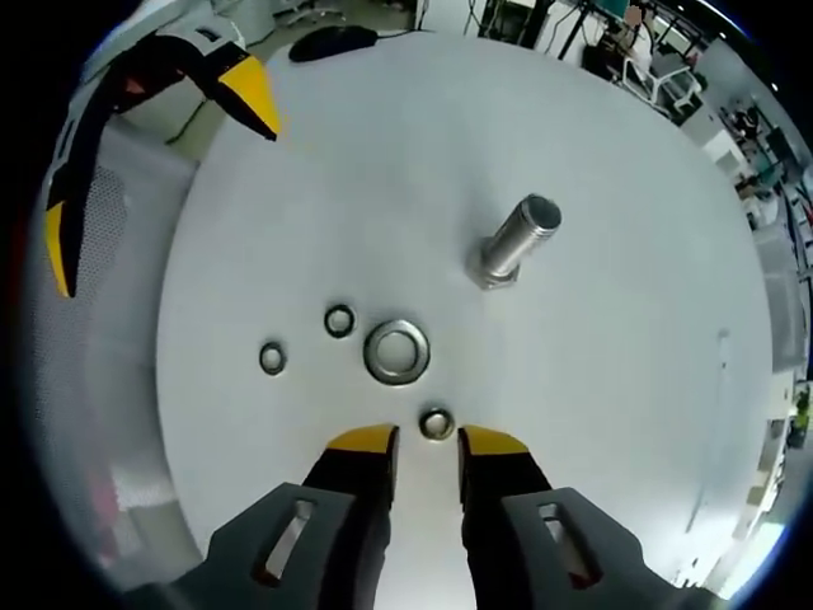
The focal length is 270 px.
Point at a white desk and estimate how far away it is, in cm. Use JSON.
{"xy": [382, 153], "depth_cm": 17.0}
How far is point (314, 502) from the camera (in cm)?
5.8
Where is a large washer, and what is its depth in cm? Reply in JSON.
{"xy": [396, 352], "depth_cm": 14.2}
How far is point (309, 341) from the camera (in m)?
0.141
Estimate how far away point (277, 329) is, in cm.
14.1
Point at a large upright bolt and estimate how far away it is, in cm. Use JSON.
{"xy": [515, 243], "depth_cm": 11.1}
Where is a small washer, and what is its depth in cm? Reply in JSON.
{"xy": [435, 423], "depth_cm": 13.6}
